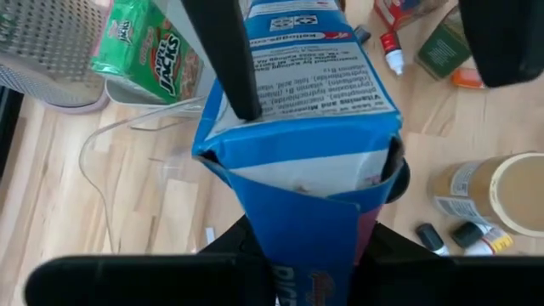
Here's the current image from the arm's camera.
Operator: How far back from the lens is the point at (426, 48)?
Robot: 29.0 cm
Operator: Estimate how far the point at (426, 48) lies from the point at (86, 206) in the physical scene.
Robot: 45.2 cm
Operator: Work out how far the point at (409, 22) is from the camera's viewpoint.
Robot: 31.2 cm
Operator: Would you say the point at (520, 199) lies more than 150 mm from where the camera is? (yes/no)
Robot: Yes
